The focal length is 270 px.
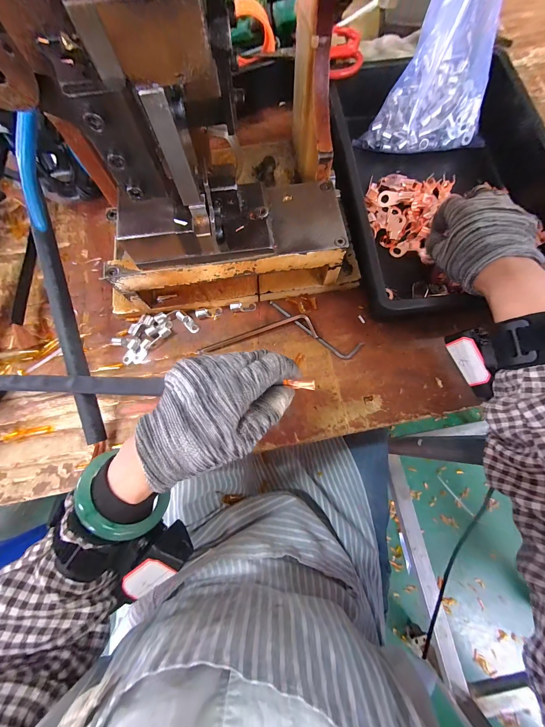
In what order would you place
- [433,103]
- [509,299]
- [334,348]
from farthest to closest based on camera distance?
1. [433,103]
2. [334,348]
3. [509,299]

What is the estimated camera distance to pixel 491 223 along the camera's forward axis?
9.86 inches

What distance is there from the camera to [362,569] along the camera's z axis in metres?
0.368

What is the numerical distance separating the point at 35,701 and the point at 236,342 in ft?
1.015

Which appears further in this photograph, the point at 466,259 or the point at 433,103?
the point at 433,103

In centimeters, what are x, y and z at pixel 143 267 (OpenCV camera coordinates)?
(-12.3, -9.2, 25.7)

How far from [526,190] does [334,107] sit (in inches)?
10.54

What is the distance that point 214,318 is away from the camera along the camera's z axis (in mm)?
335

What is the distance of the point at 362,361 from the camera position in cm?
31.6

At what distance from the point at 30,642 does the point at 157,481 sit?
0.477ft

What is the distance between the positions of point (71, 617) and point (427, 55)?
65.0cm

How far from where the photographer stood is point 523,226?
0.825ft

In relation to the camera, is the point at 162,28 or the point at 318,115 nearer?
the point at 162,28

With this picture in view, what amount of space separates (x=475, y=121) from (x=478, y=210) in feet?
0.767

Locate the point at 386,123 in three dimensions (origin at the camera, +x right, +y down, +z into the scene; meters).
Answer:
(0.157, -0.330, 0.371)

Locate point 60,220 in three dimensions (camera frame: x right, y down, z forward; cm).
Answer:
(-29.7, -20.1, 37.8)

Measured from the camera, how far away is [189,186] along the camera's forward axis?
185 millimetres

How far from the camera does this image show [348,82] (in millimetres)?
413

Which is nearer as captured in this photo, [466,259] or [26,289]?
[466,259]

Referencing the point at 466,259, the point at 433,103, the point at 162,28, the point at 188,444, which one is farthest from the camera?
the point at 433,103

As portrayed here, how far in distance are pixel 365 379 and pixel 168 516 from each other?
31.5 cm

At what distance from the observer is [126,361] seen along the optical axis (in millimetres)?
323

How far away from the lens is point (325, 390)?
312mm
